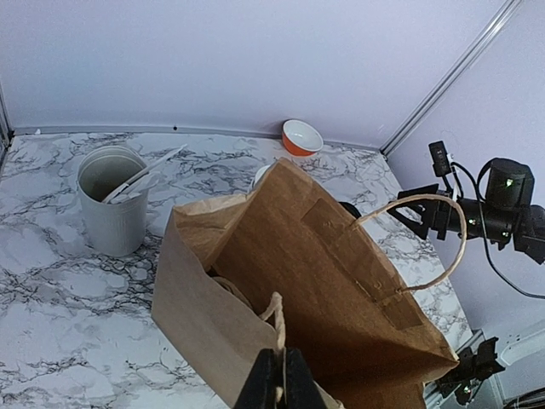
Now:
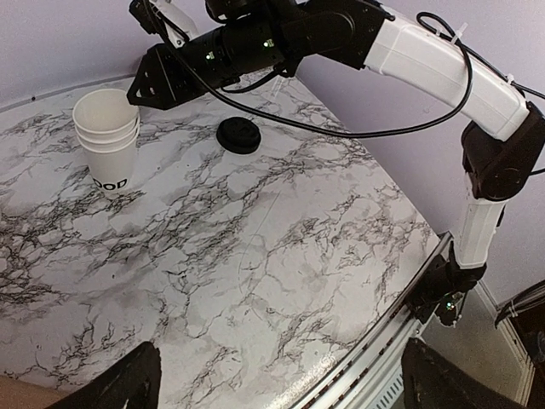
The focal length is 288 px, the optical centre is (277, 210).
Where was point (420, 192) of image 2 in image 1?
[466, 292]
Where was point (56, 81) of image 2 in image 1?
[200, 121]
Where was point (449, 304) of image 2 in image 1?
[466, 388]
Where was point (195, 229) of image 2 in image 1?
hidden
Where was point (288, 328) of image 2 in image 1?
hidden
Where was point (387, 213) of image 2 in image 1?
[438, 305]
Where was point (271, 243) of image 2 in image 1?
hidden
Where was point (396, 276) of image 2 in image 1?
hidden
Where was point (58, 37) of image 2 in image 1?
[215, 87]
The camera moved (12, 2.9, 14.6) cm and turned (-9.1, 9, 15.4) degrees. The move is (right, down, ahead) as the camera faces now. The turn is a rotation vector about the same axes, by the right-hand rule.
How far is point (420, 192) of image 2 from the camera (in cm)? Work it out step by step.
Match in image 1: (466, 292)
Lens distortion: too large to triangulate
Estimated depth ~ 72.6 cm
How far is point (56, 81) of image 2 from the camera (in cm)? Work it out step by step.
Match in image 1: (200, 121)
Lens distortion: too large to triangulate
Estimated depth ~ 45.1 cm
